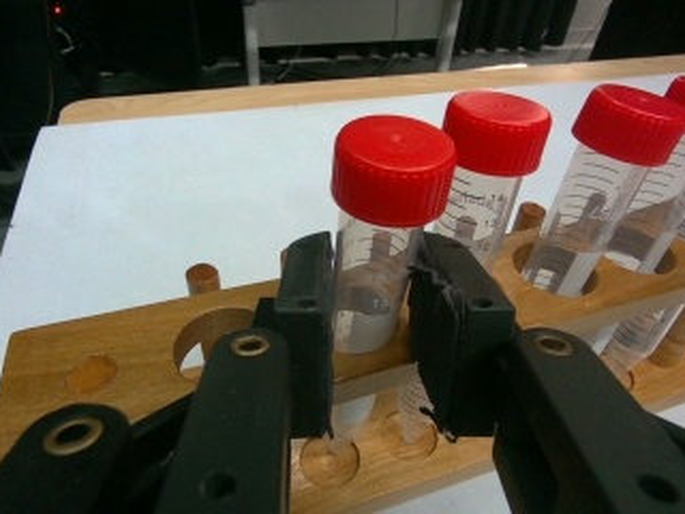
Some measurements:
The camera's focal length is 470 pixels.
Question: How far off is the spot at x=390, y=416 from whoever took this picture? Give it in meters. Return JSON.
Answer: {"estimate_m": 0.171}

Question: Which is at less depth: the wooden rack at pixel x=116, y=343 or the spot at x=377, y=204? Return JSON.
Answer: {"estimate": "spot at x=377, y=204"}

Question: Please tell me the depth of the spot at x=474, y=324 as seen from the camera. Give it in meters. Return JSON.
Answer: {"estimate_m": 0.074}

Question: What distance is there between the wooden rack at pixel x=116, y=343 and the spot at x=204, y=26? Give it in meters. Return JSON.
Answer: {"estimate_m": 2.151}

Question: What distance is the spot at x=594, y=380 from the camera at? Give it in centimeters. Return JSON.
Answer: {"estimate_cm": 6.4}

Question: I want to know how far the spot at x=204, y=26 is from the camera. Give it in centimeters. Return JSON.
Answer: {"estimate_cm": 193.6}

